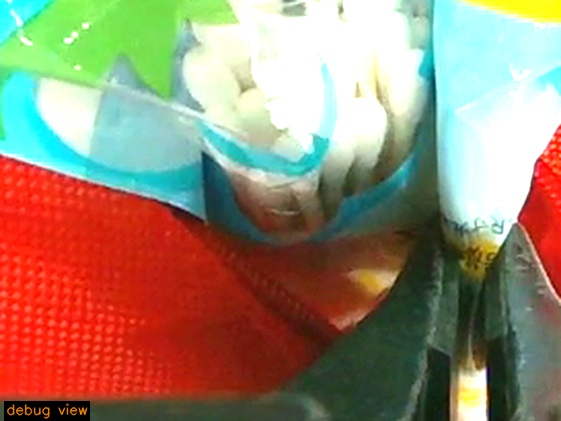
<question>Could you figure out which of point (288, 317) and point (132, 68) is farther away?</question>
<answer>point (288, 317)</answer>
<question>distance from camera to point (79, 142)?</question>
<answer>122mm</answer>
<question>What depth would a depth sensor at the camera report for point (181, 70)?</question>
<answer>114mm</answer>
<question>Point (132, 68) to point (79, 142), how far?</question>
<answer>13mm</answer>
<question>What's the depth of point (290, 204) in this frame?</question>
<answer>124mm</answer>
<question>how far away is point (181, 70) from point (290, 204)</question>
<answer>24mm</answer>
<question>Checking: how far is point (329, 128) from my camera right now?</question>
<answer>115mm</answer>
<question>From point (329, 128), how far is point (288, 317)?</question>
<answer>43mm</answer>
